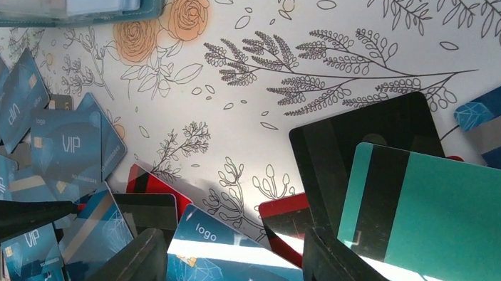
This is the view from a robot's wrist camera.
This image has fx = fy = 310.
- To line the hand up with the blue credit card at <223, 268>, how far left or right, and how far up or down? A rough figure will do.
- Left 1 centimetre / down 5 centimetres.
- what depth is the blue credit card at <223, 268> at
A rough figure will do.
- 15 centimetres.
